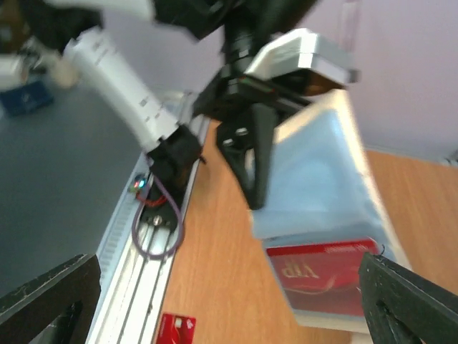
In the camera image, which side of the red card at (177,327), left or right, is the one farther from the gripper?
left
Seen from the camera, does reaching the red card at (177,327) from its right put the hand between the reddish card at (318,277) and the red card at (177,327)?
yes
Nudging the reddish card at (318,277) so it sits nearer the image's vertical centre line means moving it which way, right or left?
left
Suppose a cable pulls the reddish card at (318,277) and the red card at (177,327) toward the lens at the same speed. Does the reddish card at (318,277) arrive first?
yes
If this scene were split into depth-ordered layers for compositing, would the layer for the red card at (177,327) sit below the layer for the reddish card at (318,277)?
yes
